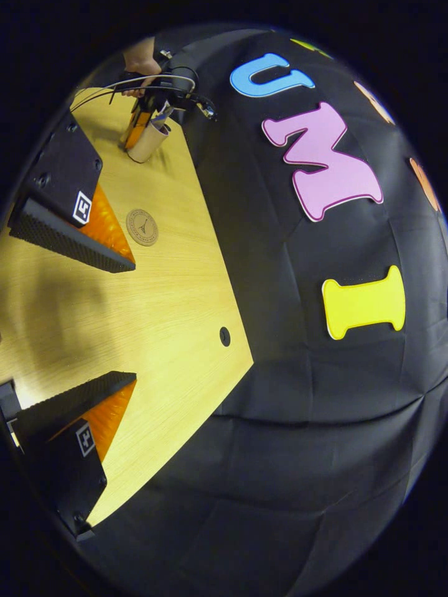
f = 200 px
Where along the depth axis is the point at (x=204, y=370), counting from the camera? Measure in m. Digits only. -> 0.401
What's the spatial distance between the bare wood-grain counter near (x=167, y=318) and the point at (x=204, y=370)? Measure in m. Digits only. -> 0.145
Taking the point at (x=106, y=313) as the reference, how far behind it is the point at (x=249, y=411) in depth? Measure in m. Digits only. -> 0.326
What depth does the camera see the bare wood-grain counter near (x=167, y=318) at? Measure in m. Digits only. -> 0.350
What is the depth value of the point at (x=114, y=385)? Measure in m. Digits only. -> 0.099
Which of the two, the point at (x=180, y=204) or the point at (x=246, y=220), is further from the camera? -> point at (x=246, y=220)
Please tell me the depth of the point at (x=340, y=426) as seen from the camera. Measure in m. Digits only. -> 0.389
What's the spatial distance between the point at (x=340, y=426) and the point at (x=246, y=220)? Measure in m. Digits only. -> 0.686
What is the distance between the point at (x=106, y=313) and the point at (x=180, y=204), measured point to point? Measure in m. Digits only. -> 0.373
